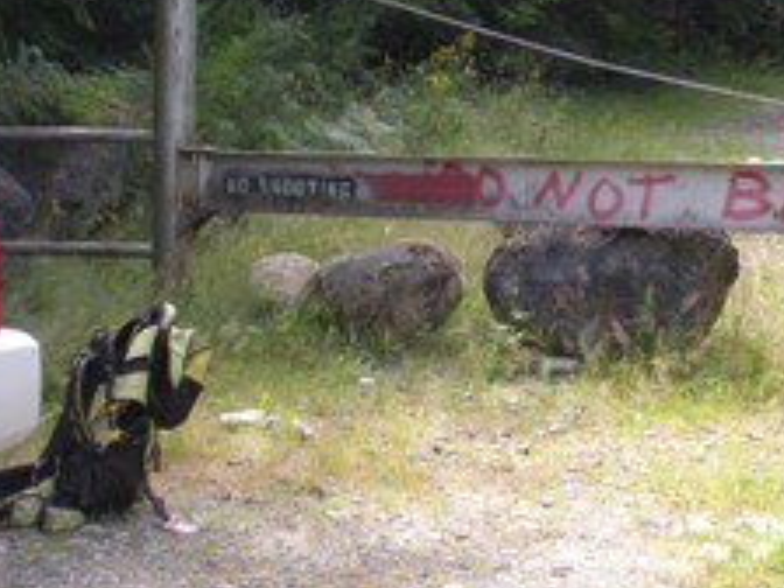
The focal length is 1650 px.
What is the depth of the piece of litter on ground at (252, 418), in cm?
739.1
